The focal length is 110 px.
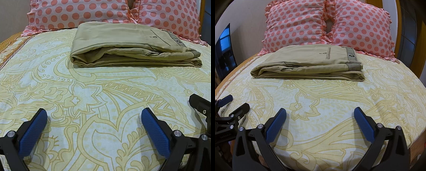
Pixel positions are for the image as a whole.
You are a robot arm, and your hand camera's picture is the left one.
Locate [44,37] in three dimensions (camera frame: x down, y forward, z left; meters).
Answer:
(-0.163, 0.320, 0.206)

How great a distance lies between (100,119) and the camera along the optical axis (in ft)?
0.38

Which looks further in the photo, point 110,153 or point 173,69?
point 173,69

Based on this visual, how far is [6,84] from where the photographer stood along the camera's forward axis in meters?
0.14

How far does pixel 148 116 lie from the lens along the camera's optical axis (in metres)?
0.10

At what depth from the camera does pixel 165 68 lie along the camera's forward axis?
200mm

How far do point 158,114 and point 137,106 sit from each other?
0.03 meters

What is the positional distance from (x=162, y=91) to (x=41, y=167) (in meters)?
0.17

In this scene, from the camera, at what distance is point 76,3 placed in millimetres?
345

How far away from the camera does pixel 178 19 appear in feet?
1.25

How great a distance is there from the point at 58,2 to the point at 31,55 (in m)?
0.28

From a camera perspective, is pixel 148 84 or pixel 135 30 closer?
pixel 148 84

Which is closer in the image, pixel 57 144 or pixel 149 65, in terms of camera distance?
pixel 57 144

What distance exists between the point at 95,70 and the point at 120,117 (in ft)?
0.30

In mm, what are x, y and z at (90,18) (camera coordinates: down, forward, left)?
(-259, 383, 54)

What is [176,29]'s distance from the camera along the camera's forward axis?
411 millimetres

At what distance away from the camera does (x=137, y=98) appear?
142 mm
